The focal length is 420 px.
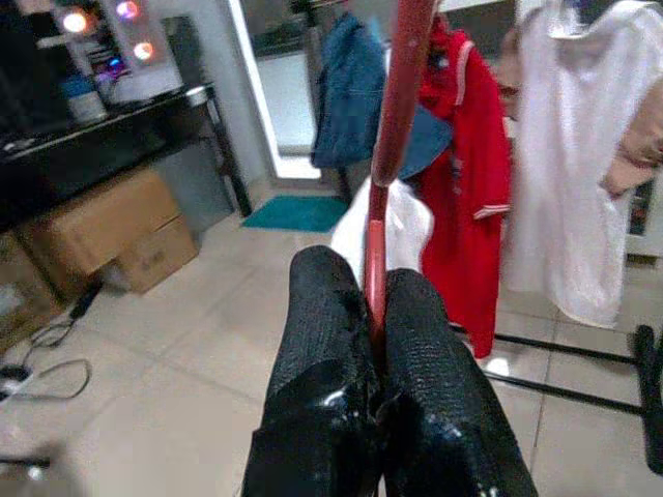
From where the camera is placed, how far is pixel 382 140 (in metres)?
0.09

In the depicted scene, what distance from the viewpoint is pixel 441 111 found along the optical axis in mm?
721

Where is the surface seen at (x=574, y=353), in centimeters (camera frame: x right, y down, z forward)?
(59.5, 26.9, 102.2)

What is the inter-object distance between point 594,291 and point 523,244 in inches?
6.40

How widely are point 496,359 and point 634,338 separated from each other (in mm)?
319

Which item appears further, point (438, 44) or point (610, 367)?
point (610, 367)

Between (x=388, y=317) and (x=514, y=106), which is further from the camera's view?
(x=514, y=106)

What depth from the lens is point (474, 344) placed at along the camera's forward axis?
3.033 feet

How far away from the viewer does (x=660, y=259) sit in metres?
1.21

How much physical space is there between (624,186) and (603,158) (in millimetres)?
51

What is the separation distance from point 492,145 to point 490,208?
0.348 feet

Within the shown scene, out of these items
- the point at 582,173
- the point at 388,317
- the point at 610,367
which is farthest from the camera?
the point at 610,367

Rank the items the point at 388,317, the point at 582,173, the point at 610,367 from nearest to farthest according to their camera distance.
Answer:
the point at 388,317, the point at 582,173, the point at 610,367

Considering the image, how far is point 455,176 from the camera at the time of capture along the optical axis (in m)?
0.76

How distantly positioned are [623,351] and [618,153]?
64.9cm

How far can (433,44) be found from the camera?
71.1 centimetres

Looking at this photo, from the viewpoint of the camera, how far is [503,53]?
78.0 cm

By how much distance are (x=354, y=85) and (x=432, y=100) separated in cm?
14.8

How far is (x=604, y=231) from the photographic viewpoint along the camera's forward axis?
0.67 m

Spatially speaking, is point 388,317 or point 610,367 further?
point 610,367

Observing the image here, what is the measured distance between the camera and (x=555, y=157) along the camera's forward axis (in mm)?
714

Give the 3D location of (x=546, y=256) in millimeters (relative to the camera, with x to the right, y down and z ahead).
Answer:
(420, 24, 816)

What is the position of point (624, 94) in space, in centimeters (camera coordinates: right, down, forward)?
(38.8, -19.9, 55.4)
